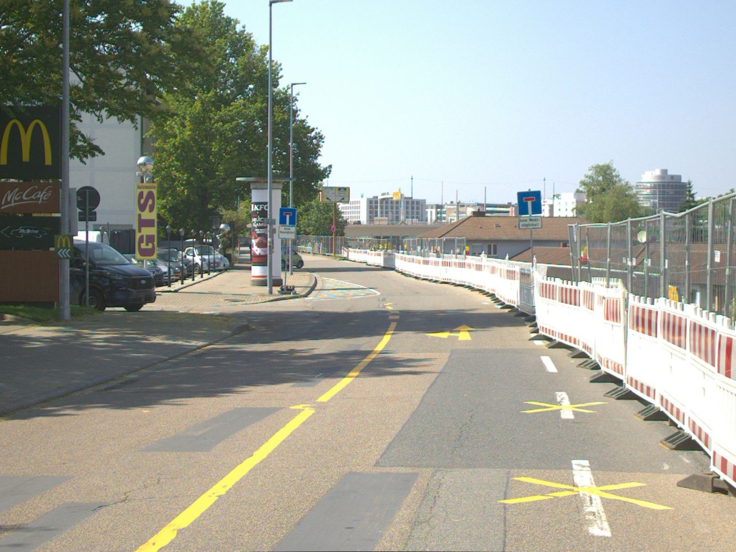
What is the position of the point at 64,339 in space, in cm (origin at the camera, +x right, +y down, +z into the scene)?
(-515, 106, 2668)

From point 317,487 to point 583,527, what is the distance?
7.28ft

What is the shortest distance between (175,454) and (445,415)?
11.3 ft

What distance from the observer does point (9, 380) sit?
61.5 ft

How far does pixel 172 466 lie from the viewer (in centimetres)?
1144

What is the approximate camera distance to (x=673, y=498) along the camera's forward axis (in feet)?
32.4

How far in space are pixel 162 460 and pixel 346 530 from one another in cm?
347

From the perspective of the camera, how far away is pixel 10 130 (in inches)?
1472

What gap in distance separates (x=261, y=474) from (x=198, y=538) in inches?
95.1

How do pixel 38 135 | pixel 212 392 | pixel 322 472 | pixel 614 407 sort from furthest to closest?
1. pixel 38 135
2. pixel 212 392
3. pixel 614 407
4. pixel 322 472

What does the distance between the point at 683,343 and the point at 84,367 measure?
9.97m

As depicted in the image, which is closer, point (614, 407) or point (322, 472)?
point (322, 472)

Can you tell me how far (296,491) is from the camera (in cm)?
1009

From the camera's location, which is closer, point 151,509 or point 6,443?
point 151,509

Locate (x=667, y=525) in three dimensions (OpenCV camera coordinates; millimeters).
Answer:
(1682, 1389, 8850)

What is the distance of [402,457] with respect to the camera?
11.6 m

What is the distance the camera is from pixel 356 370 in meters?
20.5

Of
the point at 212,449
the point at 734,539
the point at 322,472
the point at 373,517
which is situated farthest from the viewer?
the point at 212,449

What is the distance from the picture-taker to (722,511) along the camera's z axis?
946cm

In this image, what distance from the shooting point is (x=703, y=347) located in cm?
1210

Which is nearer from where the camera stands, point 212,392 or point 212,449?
point 212,449

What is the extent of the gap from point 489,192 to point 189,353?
15994 mm

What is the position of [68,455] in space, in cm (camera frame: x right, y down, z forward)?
(-233, 138, 1227)
